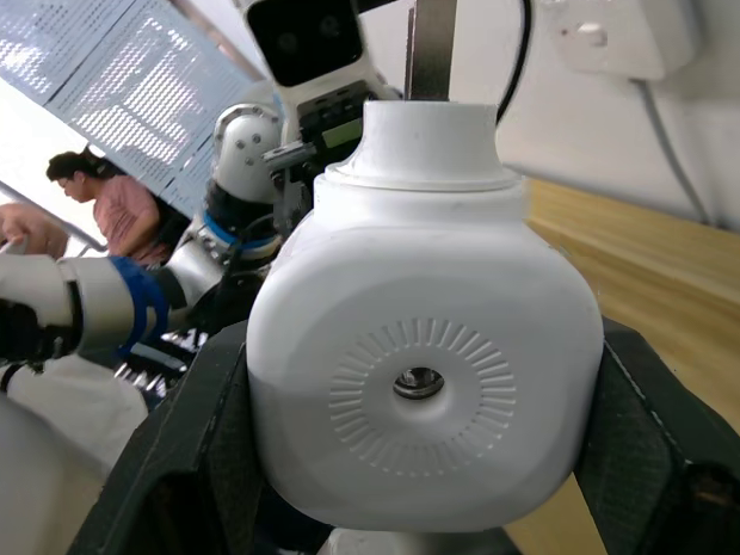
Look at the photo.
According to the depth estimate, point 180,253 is 0.365 m from the camera.
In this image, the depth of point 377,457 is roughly 0.079 m.
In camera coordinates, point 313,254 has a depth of 0.070 m.
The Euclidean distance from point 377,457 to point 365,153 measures 0.051 m.
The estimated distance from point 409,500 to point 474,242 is 0.047 m.
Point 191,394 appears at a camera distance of 0.068 m.
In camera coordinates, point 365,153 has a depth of 0.075 m.
